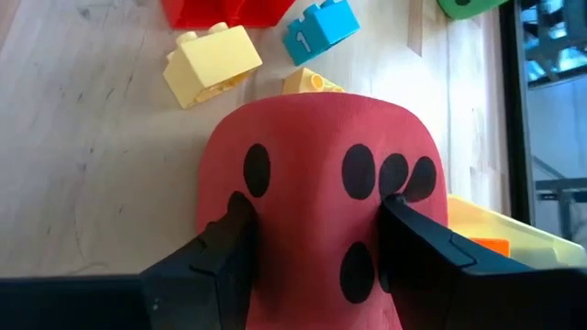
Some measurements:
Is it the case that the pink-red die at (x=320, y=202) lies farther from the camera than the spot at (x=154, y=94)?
No.
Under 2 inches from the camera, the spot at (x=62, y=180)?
No.
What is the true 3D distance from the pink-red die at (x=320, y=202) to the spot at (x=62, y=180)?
3.2 inches.
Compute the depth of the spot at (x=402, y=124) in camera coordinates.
3.9 inches.
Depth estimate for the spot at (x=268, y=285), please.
3.4 inches.
